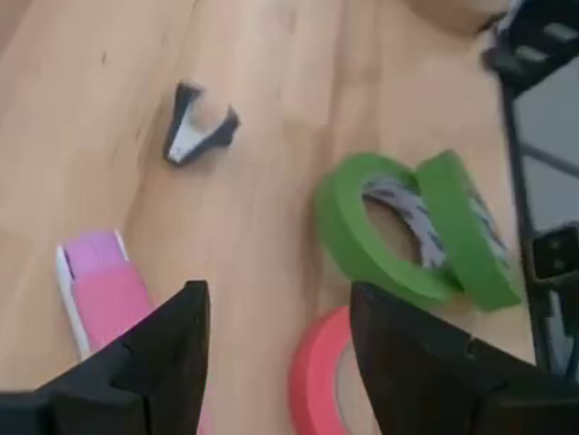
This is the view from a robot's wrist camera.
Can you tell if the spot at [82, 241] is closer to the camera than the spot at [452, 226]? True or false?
True
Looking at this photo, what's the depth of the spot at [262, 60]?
39.3 cm
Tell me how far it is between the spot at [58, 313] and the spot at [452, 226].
24.4 cm
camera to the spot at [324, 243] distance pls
31.1 cm
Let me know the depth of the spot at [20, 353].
22.8 cm
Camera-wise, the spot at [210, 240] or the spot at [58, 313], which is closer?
The spot at [58, 313]
